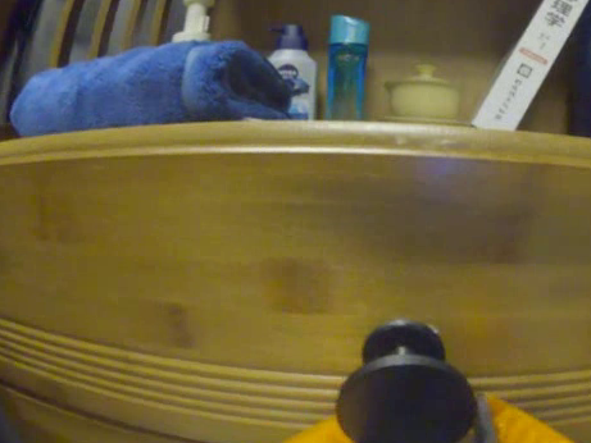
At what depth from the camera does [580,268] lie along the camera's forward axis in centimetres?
11.2

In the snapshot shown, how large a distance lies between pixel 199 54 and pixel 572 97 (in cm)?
40.0

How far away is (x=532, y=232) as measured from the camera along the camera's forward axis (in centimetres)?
11.3

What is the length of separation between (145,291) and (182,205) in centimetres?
4.1

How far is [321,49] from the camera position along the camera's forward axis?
47.3cm

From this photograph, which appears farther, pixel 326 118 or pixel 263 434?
pixel 326 118

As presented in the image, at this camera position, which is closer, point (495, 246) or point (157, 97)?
point (495, 246)

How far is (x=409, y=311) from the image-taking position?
5.02 inches

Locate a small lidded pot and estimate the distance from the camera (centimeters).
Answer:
(423,96), 35.7 centimeters

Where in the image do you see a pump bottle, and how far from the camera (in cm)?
[195,14], 39.9 cm

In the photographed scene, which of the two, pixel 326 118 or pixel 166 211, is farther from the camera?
pixel 326 118

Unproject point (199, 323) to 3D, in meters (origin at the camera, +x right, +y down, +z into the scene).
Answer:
(-0.037, 0.040, 0.146)

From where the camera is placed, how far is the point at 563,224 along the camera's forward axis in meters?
0.110

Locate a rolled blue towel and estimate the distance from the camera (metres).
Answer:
[150,87], 0.210 metres

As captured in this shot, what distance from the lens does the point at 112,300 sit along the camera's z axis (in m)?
0.154

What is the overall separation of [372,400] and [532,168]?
90 millimetres

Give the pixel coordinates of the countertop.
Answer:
[374,136]

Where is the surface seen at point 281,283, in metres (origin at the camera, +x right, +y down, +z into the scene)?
(-0.005, 0.023, 0.135)

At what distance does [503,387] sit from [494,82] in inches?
11.12

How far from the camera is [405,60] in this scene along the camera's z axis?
18.07 inches

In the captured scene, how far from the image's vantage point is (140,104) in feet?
0.702
